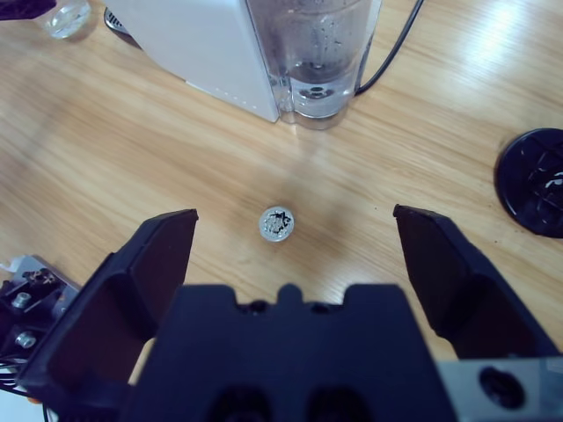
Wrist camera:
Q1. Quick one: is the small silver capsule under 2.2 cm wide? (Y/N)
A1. N

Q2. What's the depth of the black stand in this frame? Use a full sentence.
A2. From where the picture was taken, the black stand is about 24.7 cm away.

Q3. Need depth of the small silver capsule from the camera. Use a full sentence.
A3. The camera sees the small silver capsule at a depth of 25.6 cm.

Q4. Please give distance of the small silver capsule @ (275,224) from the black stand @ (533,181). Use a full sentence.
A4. The actual distance between the small silver capsule and the black stand is close to 25.2 cm.

